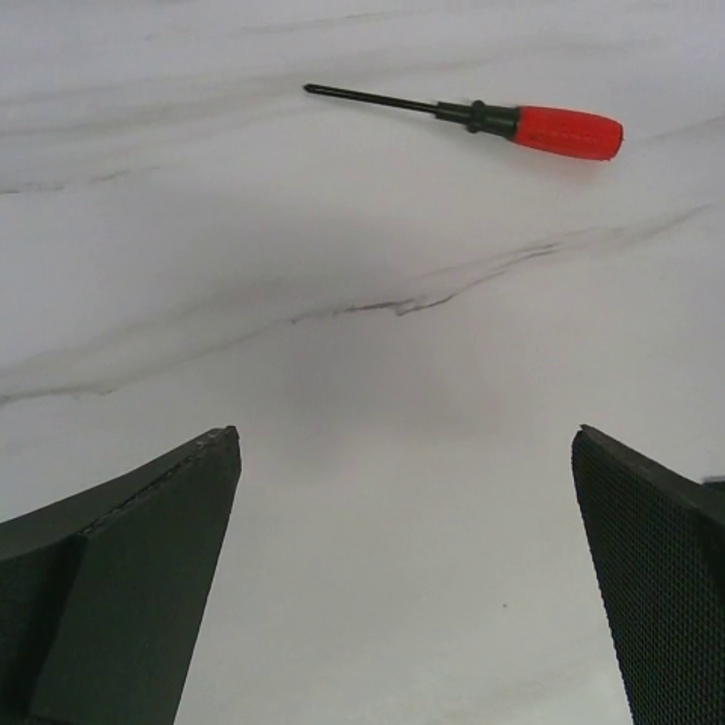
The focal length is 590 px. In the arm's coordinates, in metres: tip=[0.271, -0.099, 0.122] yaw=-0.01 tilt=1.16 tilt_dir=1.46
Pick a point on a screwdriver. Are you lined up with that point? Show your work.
Screwdriver: pixel (564, 132)
Where the gripper would land if lowered straight down: (332, 474)
Gap right in the image ≈ 0.112 m
Gap up in the image ≈ 0.173 m
Image right, in the arm's axes = (cos(yaw), sin(yaw)) = (cos(-0.01), sin(-0.01)) = (1.000, -0.010)
Image up, in the arm's axes = (-sin(yaw), cos(yaw)) = (0.010, 1.000)
Move = gap right · image right + gap up · image up = 0.112 · (1.000, -0.010) + 0.173 · (0.010, 1.000) = (0.114, 0.172) m
Target = tip + move = (0.271, -0.099) + (0.114, 0.172) = (0.385, 0.073) m
Distance to move = √(0.114² + 0.172²) = 0.206 m
Lined up (within 0.02 m)? 0.206 ≥ 0.02, so no
